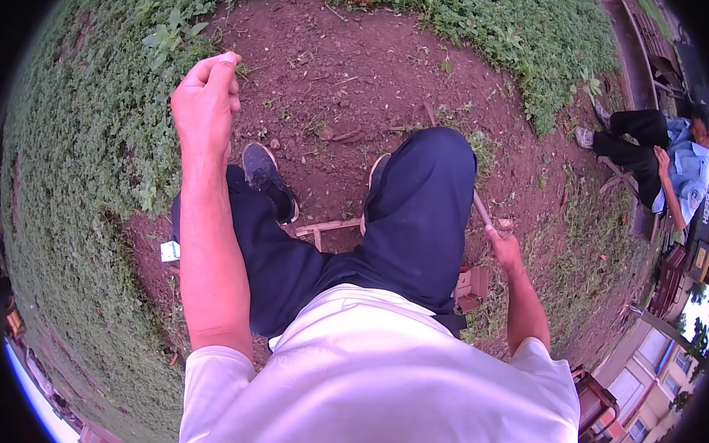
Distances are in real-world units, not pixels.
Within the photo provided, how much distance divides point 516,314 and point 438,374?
11.38 inches

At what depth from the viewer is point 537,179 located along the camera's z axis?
0.883 meters

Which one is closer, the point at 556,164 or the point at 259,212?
the point at 259,212

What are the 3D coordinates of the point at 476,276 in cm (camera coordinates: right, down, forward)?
(48.2, 21.9, 86.8)

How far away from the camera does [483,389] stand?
7.21 inches

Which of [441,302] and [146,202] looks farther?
[146,202]

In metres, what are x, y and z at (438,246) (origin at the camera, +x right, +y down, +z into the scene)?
(0.127, 0.038, 0.355)

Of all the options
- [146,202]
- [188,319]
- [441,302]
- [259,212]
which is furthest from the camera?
[146,202]

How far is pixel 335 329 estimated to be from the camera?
0.322 metres

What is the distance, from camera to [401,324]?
0.327 meters

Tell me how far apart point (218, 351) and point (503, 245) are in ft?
2.005

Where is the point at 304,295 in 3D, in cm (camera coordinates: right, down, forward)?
(-8.9, 13.0, 41.0)

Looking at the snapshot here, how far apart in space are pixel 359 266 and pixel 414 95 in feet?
1.934

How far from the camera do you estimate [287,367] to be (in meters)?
0.234

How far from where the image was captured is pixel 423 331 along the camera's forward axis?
1.048 feet

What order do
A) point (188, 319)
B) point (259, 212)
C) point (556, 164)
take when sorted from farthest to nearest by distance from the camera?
point (556, 164) → point (259, 212) → point (188, 319)

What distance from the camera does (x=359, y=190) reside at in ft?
2.527

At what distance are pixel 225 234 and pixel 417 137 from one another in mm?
274

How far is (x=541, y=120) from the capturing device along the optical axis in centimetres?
73.5

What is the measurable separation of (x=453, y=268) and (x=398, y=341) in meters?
0.157

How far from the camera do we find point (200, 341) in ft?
0.763

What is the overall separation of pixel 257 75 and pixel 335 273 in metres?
0.659
